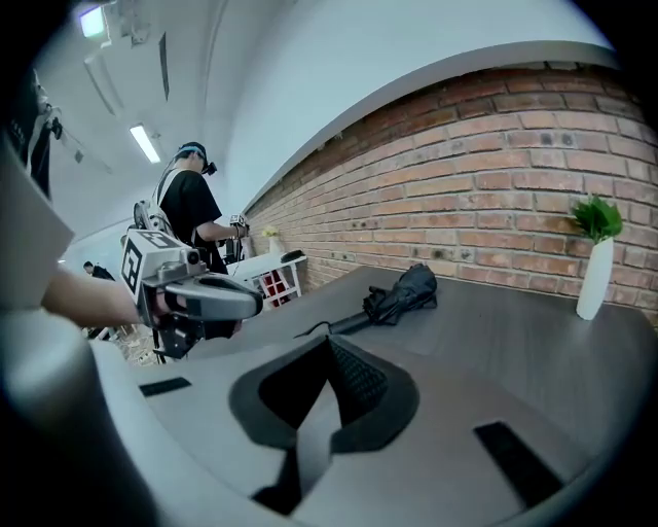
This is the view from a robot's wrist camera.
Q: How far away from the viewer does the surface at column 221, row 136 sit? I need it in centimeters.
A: approximately 223.2 centimeters
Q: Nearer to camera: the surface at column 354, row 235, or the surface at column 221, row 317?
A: the surface at column 221, row 317
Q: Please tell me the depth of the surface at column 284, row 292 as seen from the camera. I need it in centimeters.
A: approximately 120.6 centimeters
